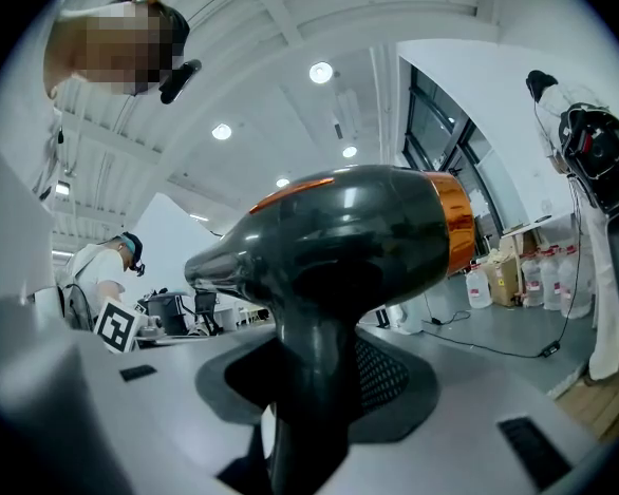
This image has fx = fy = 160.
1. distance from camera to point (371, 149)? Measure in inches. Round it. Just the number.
206
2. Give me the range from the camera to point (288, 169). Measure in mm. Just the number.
6170
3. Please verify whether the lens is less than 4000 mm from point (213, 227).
no
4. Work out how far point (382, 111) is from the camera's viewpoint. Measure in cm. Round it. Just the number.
319
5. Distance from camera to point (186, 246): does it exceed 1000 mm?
yes
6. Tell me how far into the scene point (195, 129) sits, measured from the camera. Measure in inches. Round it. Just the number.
131
